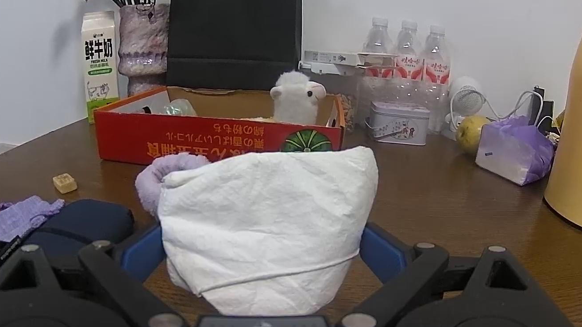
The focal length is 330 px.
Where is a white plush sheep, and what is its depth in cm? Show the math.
Pixel: (298, 100)
Opposite edges: (270, 90), (318, 107)
Size in the image = √((318 - 270)² + (107 - 90)²) = 51 px
Physical size ≈ 6.0 cm
Distance from the camera = focal length · physical size / size in the image = 330 · 6.0 / 51 = 38.8 cm
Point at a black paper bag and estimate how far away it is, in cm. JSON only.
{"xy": [234, 24], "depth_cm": 56.3}
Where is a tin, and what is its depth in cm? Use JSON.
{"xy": [396, 128], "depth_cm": 53.2}
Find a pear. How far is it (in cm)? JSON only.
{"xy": [471, 133], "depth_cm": 46.6}
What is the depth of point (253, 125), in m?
0.36
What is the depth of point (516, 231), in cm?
26.3
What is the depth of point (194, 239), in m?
0.13
